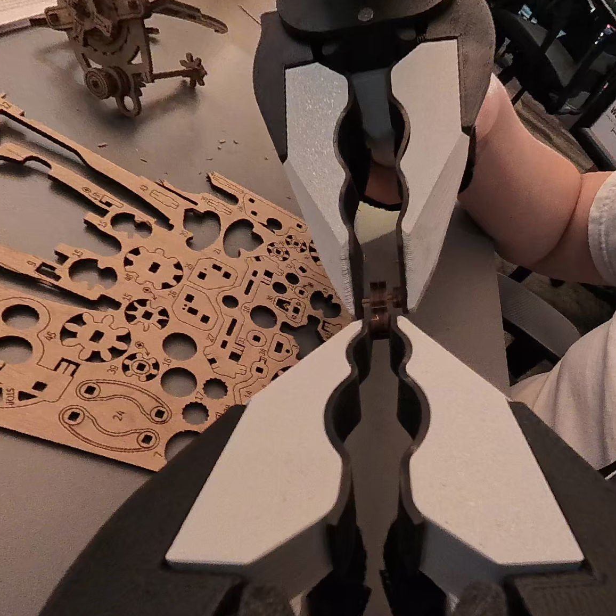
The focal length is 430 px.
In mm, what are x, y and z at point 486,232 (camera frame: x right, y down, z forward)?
(165, -66, 373)

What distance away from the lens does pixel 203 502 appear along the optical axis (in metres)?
0.07

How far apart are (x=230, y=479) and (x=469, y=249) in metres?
0.32

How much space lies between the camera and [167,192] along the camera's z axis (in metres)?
0.24

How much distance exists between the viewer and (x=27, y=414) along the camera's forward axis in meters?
0.16

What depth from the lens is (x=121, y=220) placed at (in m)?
0.22

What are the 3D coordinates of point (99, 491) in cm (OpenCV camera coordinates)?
(-6.6, 6.3, 15.1)

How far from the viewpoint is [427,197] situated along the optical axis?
14.6cm

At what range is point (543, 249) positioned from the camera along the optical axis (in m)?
0.38

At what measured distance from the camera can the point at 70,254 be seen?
0.20 m

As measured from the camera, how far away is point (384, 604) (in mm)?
158

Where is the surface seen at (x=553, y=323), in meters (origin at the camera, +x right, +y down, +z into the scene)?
(0.344, 0.023, 0.542)

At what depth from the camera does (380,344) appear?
0.24 m
